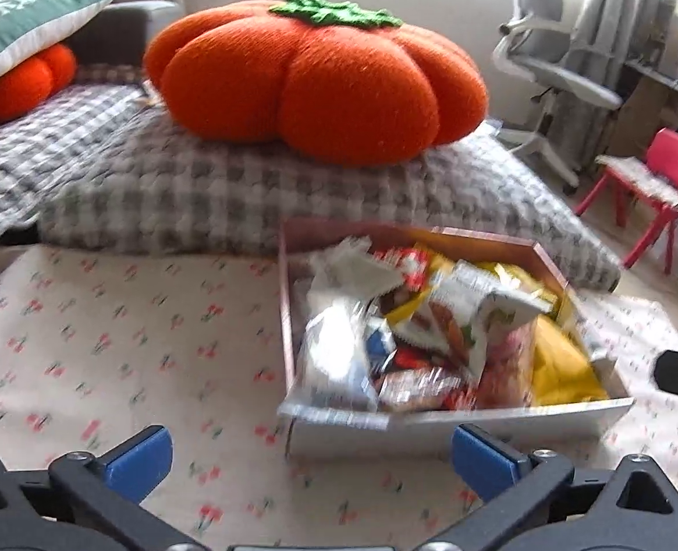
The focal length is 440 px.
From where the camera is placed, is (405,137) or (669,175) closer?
(405,137)

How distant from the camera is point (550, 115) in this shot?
1.713 metres

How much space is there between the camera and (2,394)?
0.727ft

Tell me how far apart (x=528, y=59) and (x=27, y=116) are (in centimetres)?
175.1

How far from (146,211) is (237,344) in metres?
0.146

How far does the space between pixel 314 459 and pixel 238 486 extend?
4.7 centimetres

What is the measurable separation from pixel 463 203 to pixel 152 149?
30.3cm

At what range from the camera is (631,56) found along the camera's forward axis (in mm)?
1667

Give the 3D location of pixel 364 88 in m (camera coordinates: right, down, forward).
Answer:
(0.022, -0.151, 0.327)

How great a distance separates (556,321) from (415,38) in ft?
1.027

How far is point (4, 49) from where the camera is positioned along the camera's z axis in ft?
1.151

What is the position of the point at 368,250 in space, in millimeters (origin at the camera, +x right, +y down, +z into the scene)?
(25, -21, 368)

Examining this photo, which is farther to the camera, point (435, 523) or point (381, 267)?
point (381, 267)

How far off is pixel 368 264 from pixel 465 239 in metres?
0.126

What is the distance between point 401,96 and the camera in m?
0.337

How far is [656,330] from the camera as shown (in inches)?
16.62

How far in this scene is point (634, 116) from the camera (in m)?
1.773

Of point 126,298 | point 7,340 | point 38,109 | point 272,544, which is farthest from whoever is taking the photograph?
point 38,109

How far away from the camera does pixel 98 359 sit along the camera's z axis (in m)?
0.265

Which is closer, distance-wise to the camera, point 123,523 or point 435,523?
point 123,523

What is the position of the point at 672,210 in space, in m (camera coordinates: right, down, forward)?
(1.157, -0.265, 1.164)

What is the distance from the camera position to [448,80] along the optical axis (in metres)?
0.377

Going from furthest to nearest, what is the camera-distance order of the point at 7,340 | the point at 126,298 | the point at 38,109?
the point at 38,109, the point at 126,298, the point at 7,340
